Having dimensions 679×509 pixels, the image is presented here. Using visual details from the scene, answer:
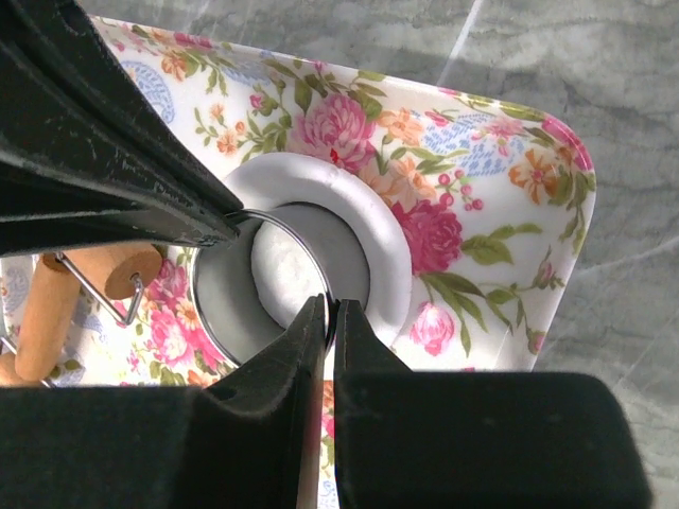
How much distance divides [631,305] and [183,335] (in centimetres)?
19.4

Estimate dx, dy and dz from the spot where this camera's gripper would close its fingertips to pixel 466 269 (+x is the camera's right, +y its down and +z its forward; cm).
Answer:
(4.3, -1.3, 0.2)

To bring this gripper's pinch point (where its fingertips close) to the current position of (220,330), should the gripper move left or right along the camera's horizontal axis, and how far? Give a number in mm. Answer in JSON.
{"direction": "left", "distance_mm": 43}

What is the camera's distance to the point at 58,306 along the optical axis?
0.251 m

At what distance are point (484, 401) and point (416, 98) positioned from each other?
11.7cm

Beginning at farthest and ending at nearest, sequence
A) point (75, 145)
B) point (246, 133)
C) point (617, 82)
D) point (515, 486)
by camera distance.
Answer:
point (246, 133) → point (617, 82) → point (75, 145) → point (515, 486)

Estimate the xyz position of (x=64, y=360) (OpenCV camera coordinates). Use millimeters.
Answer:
(-174, 67, 295)

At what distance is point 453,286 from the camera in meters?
0.155

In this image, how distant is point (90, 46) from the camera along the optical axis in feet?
0.326

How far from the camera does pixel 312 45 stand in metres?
0.162

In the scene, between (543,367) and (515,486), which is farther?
(543,367)

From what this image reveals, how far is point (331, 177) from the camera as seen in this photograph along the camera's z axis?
0.154 metres

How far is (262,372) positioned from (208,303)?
0.303ft

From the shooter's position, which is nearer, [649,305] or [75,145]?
[75,145]

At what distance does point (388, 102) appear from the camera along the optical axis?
0.146 metres

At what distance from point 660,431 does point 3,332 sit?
1.334 feet

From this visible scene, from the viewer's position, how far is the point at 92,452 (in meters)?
0.032

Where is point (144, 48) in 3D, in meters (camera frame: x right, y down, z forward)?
(-0.082, -0.087, 0.196)

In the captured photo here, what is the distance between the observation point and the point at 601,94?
4.83 inches

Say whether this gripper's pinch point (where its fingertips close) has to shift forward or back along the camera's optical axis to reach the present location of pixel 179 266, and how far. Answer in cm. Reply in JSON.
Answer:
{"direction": "forward", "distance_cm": 7.0}

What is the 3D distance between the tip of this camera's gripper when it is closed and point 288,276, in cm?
3.3

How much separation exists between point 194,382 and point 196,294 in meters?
0.087

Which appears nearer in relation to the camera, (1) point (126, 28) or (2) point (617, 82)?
(2) point (617, 82)

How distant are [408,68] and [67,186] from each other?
0.344 ft

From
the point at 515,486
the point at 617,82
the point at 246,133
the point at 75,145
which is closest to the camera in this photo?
the point at 515,486

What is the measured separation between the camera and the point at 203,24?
0.604 feet

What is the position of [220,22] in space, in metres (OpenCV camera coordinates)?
(-0.046, -0.090, 0.179)
